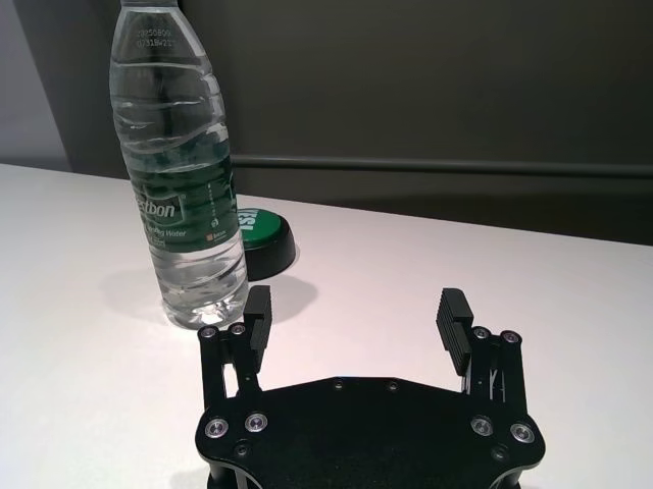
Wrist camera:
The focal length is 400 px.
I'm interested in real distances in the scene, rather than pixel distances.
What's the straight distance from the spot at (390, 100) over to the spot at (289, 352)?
That's roughly 68.7 centimeters.
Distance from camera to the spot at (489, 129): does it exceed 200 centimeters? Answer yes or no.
No
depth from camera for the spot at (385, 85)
Looks like 80.8 centimeters.
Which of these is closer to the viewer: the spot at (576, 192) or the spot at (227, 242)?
The spot at (227, 242) is closest.
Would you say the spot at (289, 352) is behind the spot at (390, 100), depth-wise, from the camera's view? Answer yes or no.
No
